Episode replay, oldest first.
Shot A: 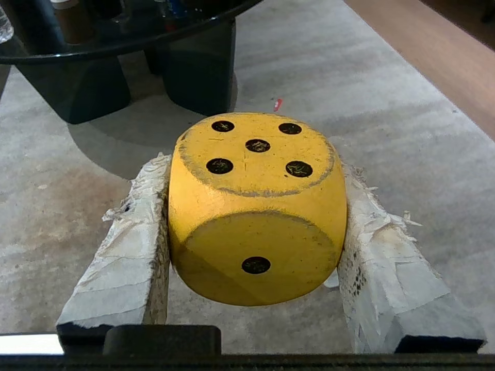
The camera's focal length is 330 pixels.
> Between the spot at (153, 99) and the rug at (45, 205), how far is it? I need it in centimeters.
51 centimetres
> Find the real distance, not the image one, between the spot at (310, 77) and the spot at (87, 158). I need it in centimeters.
80 centimetres
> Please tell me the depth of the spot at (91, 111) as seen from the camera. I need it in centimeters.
108 centimetres
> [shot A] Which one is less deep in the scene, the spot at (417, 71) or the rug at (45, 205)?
the rug at (45, 205)
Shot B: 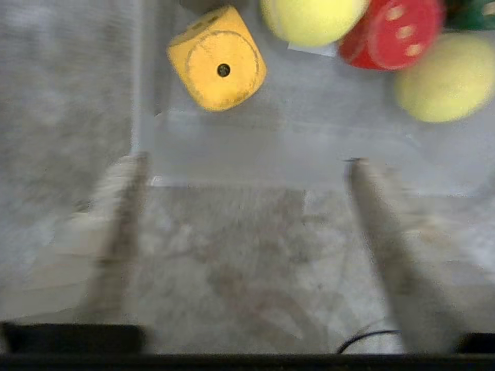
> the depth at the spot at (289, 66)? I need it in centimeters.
28 centimetres
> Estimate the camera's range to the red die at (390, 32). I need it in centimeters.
22 centimetres
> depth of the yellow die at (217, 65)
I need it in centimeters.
21 centimetres
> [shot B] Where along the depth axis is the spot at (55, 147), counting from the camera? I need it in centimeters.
26 centimetres
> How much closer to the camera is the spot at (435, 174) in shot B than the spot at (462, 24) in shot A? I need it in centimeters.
101 centimetres
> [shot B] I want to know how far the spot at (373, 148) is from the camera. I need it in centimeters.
34 centimetres
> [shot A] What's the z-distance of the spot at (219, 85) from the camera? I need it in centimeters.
96 centimetres
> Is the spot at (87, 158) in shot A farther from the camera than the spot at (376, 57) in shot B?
yes
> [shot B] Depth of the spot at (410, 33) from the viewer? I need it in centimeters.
23 centimetres
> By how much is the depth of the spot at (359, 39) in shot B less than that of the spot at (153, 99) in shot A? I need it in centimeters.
93 centimetres
